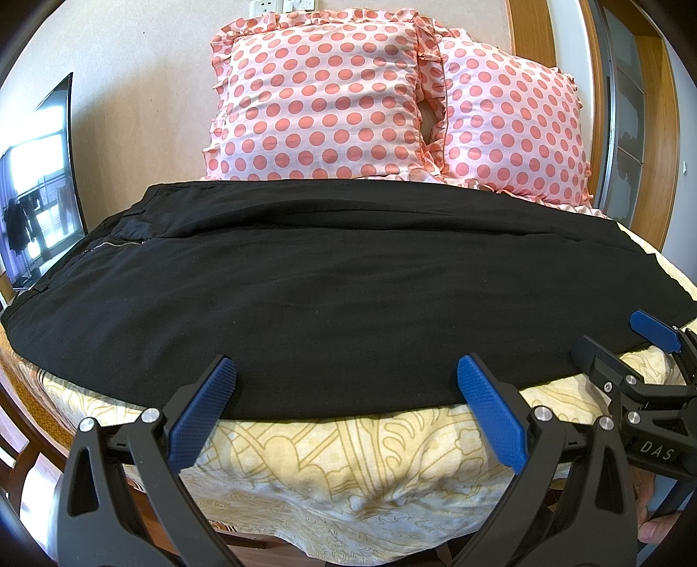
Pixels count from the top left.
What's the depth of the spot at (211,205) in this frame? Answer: 30.0 cm
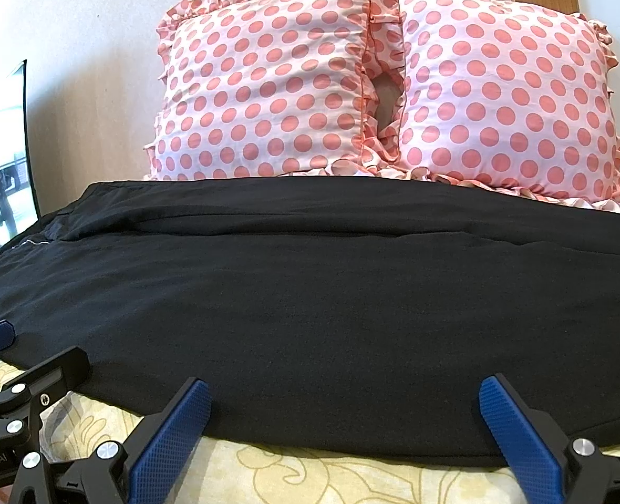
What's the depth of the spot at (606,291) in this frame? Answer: 13.9 cm
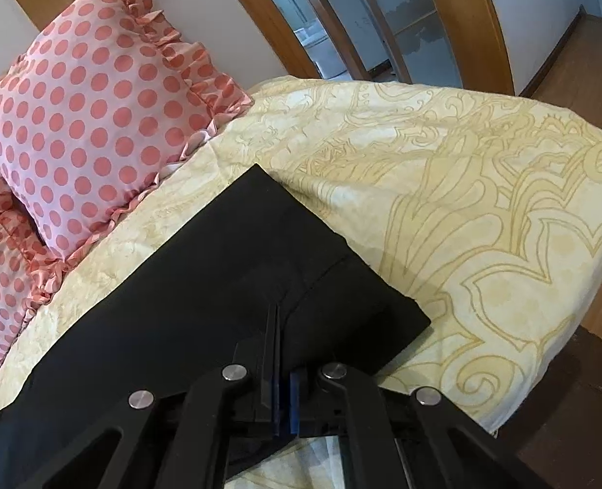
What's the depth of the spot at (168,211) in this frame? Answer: 29.6 cm
